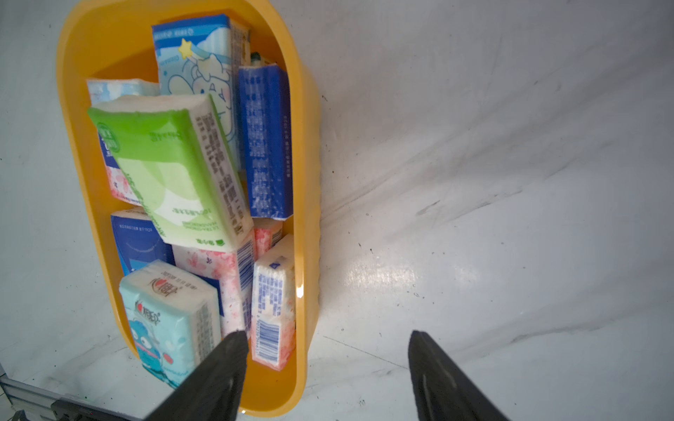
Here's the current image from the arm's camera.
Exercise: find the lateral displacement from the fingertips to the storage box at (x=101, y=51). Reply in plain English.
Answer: 14.1 centimetres to the left, roughly.
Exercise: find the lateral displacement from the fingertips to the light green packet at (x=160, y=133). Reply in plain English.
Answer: 7.1 centimetres to the left, roughly.
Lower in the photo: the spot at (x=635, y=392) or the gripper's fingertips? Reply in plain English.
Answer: The spot at (x=635, y=392) is lower in the photo.
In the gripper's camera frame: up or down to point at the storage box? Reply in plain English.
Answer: Camera frame says up.
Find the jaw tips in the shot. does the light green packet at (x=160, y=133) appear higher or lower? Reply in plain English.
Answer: The light green packet at (x=160, y=133) is higher in the shot.
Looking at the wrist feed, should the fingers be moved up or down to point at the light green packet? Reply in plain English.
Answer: Camera frame says up.
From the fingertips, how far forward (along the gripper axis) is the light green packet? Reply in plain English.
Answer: About 3.8 centimetres along the axis.
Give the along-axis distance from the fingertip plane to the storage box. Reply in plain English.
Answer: Close to 10.7 centimetres.
